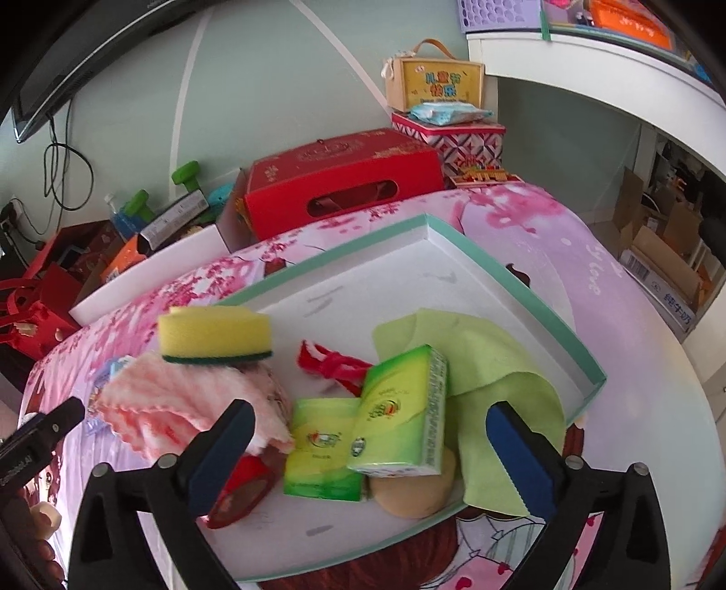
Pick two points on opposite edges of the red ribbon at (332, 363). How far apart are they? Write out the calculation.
Real size ≈ 2.0 cm
Endpoints: (326, 378), (337, 352)
Size in the image = √((337 - 326)² + (378 - 352)²) = 28 px
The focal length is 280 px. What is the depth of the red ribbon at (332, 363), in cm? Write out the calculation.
Distance = focal length × real size / size in the image = 280 × 2.0 / 28 = 20.0 cm
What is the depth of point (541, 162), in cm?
72.5
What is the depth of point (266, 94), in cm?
43.6
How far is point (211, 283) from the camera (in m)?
0.31
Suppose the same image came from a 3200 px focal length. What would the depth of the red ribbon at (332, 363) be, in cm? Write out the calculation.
Distance = focal length × real size / size in the image = 3200 × 2.0 / 28 = 228.6 cm
